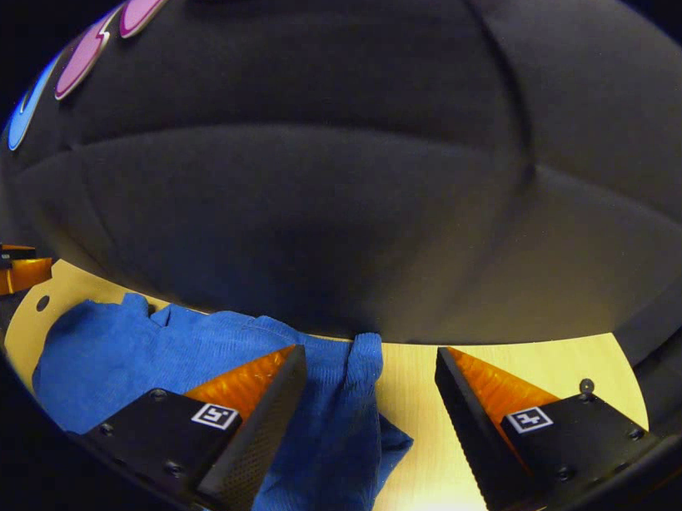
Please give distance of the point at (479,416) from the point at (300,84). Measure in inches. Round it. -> 7 inches.
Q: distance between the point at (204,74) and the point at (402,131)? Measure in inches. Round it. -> 5 inches.
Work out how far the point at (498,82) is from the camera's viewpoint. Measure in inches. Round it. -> 3 inches.
